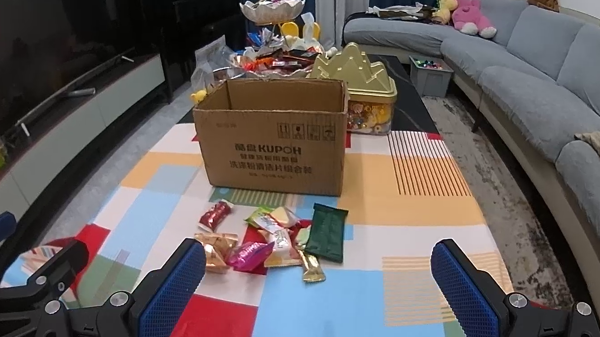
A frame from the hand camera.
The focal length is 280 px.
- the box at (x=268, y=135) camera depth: 395 millimetres.
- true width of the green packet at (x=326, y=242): 48 millimetres.
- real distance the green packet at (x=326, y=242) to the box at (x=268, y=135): 172 millimetres.
